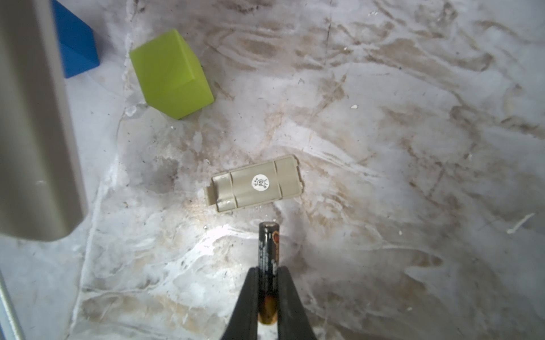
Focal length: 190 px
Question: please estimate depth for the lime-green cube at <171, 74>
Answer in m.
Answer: 0.10 meters

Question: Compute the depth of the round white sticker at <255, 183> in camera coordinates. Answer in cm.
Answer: 12 centimeters

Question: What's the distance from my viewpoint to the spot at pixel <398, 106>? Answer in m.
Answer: 0.12 meters

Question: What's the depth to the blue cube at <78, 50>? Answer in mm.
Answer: 127 millimeters

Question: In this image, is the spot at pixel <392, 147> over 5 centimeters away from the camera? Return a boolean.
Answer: true

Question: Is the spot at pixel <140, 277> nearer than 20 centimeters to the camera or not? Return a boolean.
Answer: true

